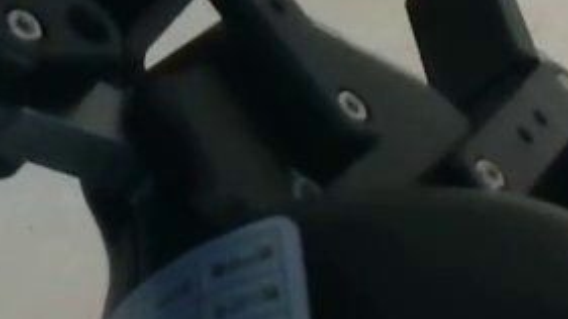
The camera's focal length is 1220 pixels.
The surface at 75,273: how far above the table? 0 millimeters.
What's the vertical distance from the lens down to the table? 236 millimeters.
